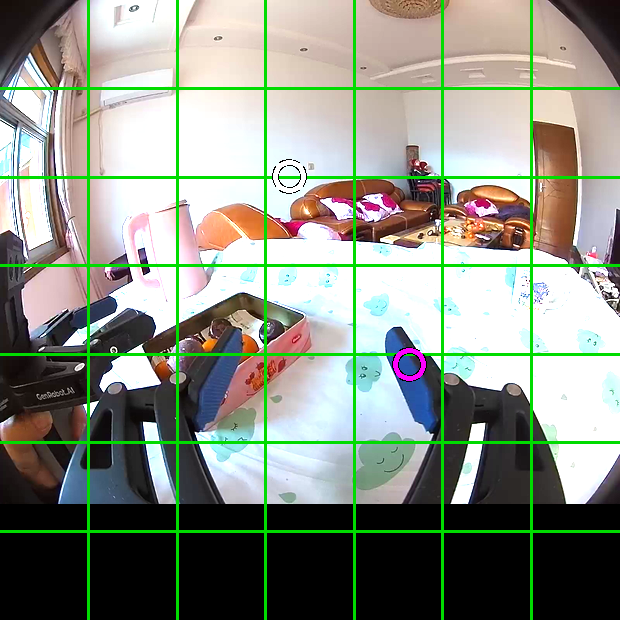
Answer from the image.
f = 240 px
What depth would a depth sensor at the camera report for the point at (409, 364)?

~0.08 meters

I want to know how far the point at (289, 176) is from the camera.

~2.81 meters

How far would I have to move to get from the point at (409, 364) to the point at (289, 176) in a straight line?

~2.98 meters

